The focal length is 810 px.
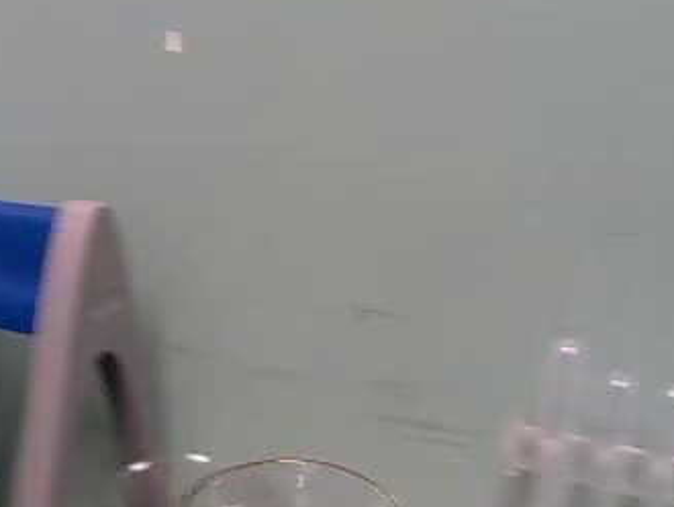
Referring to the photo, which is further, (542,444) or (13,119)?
(13,119)

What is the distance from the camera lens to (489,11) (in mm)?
401

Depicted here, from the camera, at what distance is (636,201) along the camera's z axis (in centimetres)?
38.8

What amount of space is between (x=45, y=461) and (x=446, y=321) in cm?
21.8

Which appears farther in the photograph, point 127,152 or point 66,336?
point 127,152

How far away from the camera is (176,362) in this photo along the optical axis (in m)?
0.499

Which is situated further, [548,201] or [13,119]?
[13,119]

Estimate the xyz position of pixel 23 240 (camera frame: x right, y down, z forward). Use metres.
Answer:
(-0.165, -0.007, 0.411)

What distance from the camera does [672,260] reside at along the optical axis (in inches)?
15.15

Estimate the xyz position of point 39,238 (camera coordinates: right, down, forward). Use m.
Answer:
(-0.155, -0.008, 0.407)

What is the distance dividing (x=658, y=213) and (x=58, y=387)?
0.295 metres

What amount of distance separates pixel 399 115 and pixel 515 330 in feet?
0.405

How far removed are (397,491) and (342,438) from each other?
0.141 feet

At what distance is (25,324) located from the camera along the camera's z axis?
1.325ft

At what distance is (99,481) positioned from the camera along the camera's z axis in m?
0.536

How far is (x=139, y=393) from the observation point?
1.485 feet

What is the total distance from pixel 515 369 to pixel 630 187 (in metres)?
0.103

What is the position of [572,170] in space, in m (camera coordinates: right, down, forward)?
(0.109, -0.038, 0.396)

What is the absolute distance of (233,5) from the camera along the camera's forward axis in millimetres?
450

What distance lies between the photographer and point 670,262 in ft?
1.265

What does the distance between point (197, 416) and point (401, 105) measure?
227 millimetres
